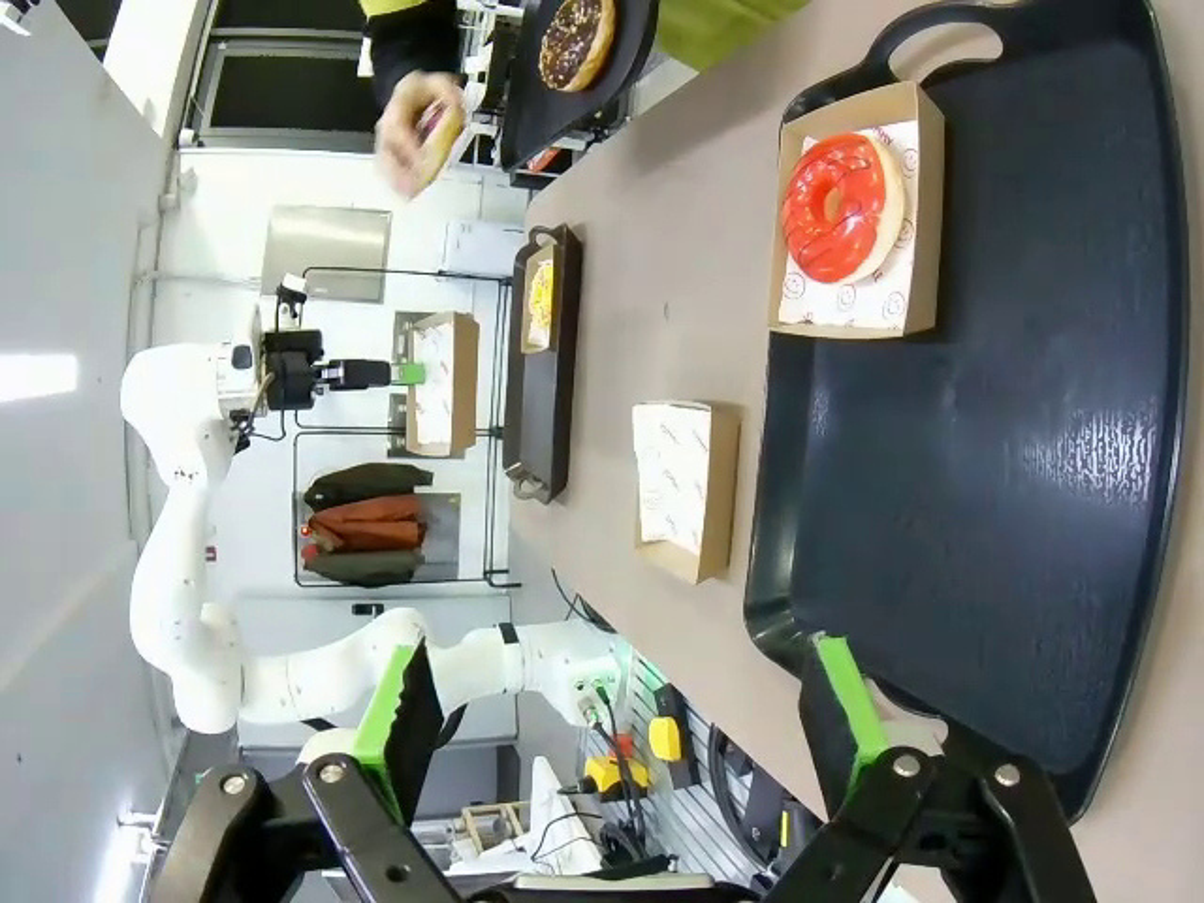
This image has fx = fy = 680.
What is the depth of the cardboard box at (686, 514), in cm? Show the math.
Real size ≈ 15.6 cm
Opposite edges: (686, 401), (686, 580)
Size in the image = 580 - 401 = 179 px
Depth = focal length × real size / size in the image = 680 × 15.6 / 179 = 59.3 cm
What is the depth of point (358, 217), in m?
4.300
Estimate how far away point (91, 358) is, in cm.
291.3
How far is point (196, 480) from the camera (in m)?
0.669
